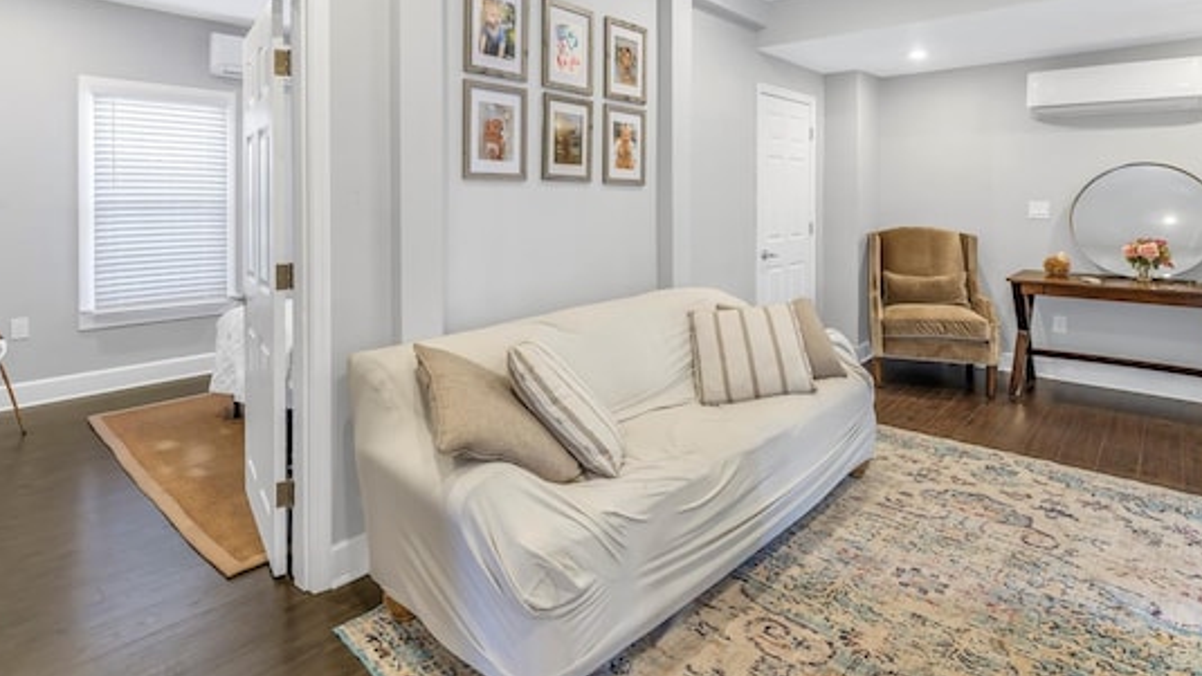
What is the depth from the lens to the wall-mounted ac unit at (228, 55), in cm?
485.9
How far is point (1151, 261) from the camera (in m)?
4.320
